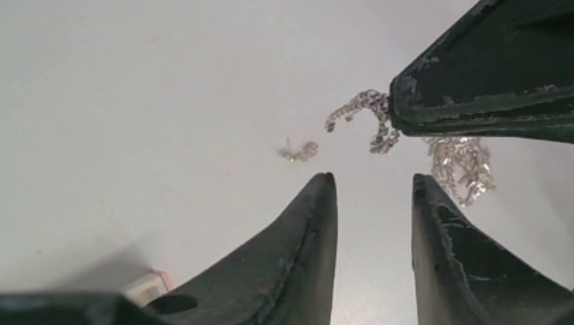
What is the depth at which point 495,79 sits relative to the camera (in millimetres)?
143

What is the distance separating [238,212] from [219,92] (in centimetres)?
7.6

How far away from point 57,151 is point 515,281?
31.4 cm

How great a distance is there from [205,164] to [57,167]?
80mm

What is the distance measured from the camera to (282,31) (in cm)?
41.3

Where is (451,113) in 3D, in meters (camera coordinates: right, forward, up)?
(0.040, 0.144, 0.012)

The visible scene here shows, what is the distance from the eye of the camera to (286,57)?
0.411m

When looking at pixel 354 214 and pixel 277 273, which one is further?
pixel 354 214

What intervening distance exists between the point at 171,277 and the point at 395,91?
24.8 cm

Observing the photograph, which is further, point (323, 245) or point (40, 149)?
point (40, 149)

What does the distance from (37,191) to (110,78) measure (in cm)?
7.3

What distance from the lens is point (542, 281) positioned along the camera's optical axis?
8.1 cm

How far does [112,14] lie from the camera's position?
0.372 m

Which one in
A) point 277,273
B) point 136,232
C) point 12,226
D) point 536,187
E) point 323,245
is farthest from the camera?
point 536,187

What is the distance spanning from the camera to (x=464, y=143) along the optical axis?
1.500 ft

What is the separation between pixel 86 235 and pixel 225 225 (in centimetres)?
7.7

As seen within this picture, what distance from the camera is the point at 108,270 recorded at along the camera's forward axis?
0.355m

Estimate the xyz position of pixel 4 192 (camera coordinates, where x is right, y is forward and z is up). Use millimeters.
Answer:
(-144, 341, -15)

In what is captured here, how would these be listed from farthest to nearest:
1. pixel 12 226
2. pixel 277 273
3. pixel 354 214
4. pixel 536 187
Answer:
pixel 536 187 → pixel 354 214 → pixel 12 226 → pixel 277 273

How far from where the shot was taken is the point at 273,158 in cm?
39.9

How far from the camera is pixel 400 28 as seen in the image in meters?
0.449

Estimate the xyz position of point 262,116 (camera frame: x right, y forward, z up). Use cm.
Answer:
(-1.5, 40.0, 3.0)

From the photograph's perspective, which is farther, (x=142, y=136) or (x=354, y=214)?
(x=354, y=214)
